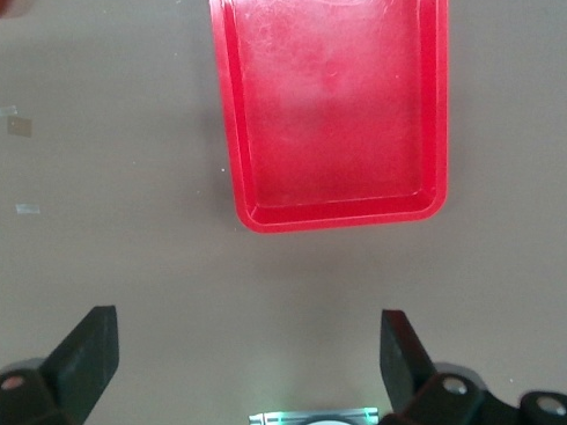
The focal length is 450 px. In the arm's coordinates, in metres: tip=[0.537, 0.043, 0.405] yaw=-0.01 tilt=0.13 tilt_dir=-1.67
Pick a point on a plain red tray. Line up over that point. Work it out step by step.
Plain red tray: at (332, 96)
Where the gripper would land: (274, 125)
Offset right in the picture ≈ 0.072 m
Offset up in the picture ≈ 0.035 m
Picture right, in the arm's axes = (cos(yaw), sin(yaw)) = (cos(-0.01), sin(-0.01)) = (1.000, -0.010)
Picture up, in the arm's axes = (-sin(yaw), cos(yaw)) = (0.010, 1.000)
Move = offset right × picture right + offset up × picture up = 0.072 × (1.000, -0.010) + 0.035 × (0.010, 1.000) = (0.072, 0.034) m
Goal = tip + move = (0.537, 0.043) + (0.072, 0.034) = (0.609, 0.077) m
Distance to move = √(0.072² + 0.034²) = 0.080 m
Lined up to begin with (within 0.02 m)? 0.080 ≥ 0.02, so no
